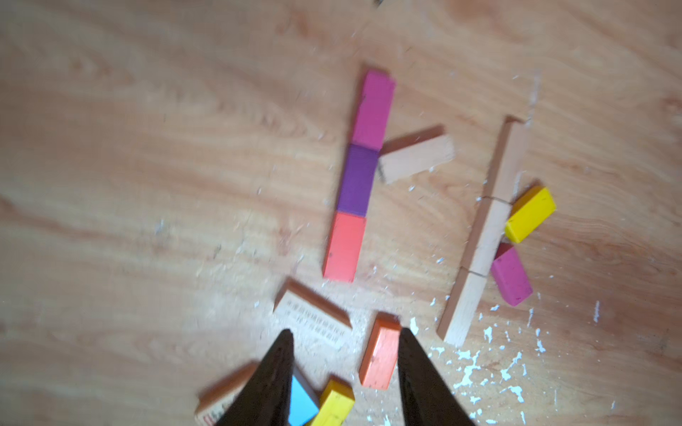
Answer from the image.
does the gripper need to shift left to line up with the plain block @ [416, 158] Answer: nope
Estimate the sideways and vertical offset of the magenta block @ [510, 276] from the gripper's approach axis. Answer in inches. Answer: 7.1 to the right, 3.7 down
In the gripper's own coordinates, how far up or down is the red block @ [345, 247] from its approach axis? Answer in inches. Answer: 1.8 down
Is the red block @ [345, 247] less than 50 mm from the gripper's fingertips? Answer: nope
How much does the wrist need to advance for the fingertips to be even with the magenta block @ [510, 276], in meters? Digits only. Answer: 0.136
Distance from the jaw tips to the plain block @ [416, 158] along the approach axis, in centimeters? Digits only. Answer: 15.9
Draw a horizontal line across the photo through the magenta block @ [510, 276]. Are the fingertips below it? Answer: yep
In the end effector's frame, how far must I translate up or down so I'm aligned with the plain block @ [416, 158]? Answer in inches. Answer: 0.9 up
